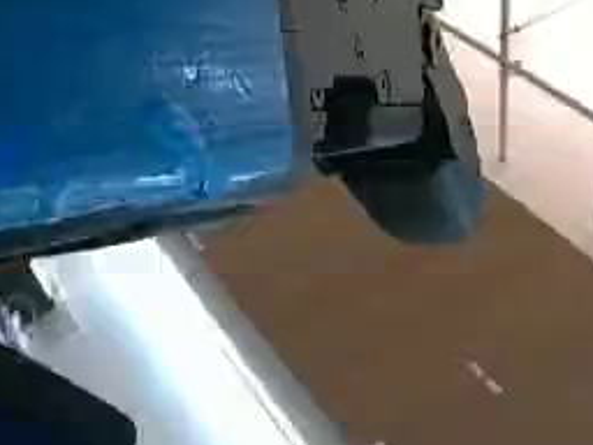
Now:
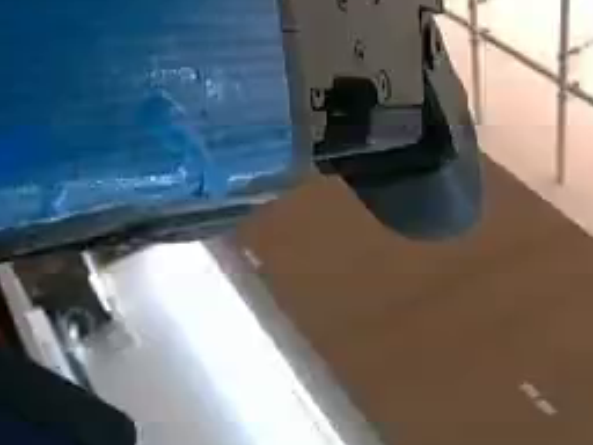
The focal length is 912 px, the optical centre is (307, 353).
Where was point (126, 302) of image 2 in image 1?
[68, 288]
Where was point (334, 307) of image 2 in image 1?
[280, 290]
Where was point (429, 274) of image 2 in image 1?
[375, 255]
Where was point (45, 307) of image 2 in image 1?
out of view
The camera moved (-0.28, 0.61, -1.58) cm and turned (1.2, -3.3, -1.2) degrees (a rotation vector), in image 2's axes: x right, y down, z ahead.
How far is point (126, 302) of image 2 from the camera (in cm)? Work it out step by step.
Same point in image 1: (68, 288)
Lens distortion: small
With the camera's turn undone = (68, 288) rotated by (-1.2, 3.3, 1.2) degrees = (125, 304)
Disparity in y = 304 - 302 = 2 px, too small to triangulate
Depth: about 338.5 cm
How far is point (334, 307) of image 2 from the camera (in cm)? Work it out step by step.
Same point in image 1: (280, 290)
Lens distortion: small
With the camera's turn undone = (280, 290) rotated by (-1.2, 3.3, 1.2) degrees = (334, 309)
Disparity in y = 309 - 307 = 2 px, too small to triangulate
Depth: about 268.9 cm
